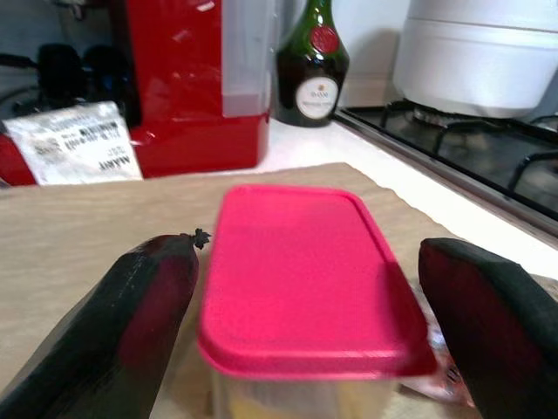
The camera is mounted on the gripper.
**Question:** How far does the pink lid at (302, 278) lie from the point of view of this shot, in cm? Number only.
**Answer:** 10.8

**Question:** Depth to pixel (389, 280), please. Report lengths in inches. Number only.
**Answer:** 4.3

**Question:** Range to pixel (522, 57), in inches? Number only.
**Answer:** 14.9

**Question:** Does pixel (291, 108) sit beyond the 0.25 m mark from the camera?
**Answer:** yes

